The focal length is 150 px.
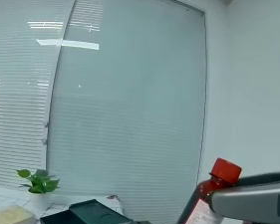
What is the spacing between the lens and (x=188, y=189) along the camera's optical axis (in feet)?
3.327

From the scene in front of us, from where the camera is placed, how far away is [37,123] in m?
0.837

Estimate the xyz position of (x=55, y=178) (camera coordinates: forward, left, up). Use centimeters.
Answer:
(80.4, 54.2, -40.0)

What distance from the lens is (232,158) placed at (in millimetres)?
842

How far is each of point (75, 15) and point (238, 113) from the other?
1.310 meters

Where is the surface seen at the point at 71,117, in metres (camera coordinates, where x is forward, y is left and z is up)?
(0.899, 0.428, -0.019)

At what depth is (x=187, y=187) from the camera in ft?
3.326

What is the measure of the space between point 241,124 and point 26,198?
1.358m

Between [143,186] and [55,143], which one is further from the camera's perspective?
[143,186]

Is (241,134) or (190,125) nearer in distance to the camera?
(241,134)

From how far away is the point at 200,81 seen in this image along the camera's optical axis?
1.176 meters

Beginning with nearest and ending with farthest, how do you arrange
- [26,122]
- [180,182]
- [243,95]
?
[26,122]
[243,95]
[180,182]

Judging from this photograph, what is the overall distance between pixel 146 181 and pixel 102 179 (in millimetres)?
307

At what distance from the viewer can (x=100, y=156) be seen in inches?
35.41

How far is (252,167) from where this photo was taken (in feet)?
2.277

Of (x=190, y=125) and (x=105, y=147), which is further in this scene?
(x=190, y=125)

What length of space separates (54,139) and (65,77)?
407mm

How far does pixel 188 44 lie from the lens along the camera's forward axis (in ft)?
3.957

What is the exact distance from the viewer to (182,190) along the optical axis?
3.283 ft

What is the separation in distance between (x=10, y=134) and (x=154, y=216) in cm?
115.6

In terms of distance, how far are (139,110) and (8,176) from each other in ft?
3.234

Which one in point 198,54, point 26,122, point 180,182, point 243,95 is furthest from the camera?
point 198,54

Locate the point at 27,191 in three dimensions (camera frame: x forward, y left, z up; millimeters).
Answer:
(705, 707, -457)
